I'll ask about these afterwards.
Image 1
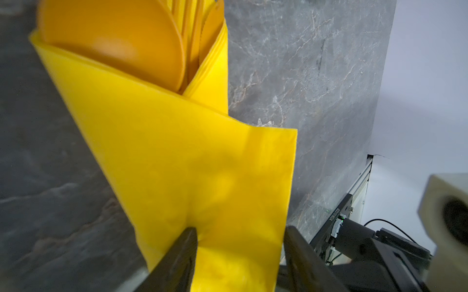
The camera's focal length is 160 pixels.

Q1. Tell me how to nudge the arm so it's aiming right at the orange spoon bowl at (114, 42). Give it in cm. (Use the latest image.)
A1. 4.6 to the left; 9.2 up

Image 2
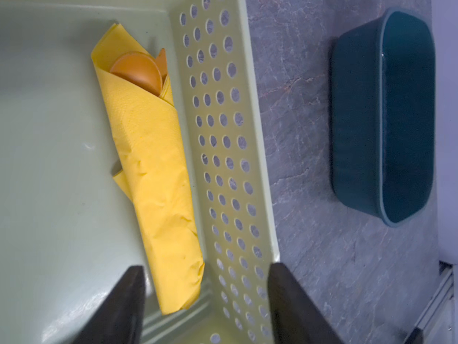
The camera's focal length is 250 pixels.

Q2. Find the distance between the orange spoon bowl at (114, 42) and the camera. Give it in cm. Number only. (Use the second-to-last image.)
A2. 6.2

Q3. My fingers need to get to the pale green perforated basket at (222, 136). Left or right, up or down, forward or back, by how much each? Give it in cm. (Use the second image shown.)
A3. 1.7 to the right; 1.0 up; 9.8 forward

